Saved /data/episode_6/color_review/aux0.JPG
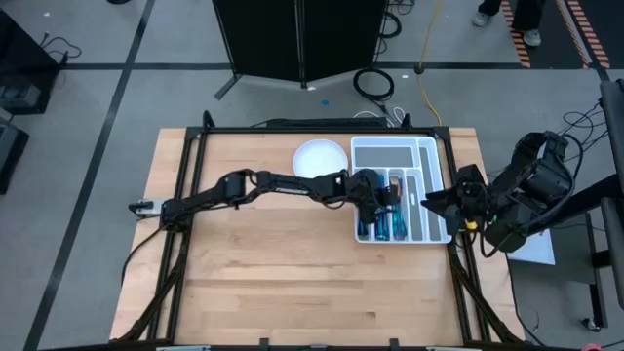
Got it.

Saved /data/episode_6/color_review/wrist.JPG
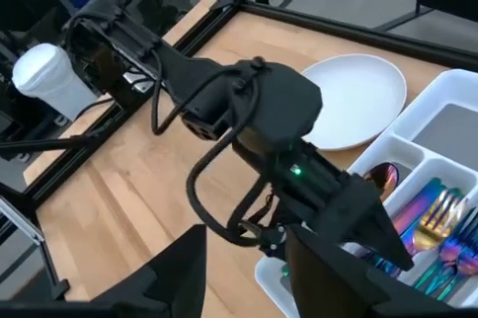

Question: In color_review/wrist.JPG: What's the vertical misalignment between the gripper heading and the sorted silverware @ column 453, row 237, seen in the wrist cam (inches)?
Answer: 4.9 inches down

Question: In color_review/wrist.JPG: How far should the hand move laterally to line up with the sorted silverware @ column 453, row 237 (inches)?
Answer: 9.7 inches to the right

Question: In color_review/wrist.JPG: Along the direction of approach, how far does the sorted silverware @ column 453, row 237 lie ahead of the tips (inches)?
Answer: 8.1 inches

